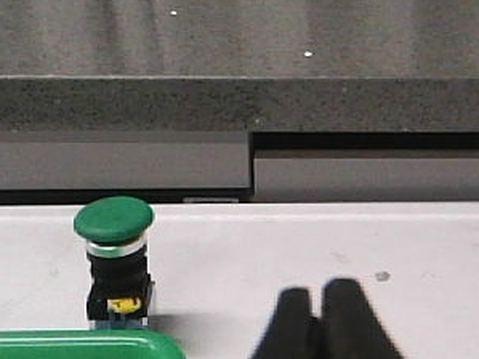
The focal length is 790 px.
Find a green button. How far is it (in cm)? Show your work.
Location: (116, 218)
Opposite edges: (74, 219), (152, 219)
Apparent span = 152 - 74 = 78 px
Physical span ~ 3.8 cm
Distance = focal length * physical span / apparent span = 790 * 3.8 / 78 = 38.5 cm
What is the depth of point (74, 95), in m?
0.526
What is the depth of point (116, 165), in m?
0.559
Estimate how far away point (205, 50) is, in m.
0.580
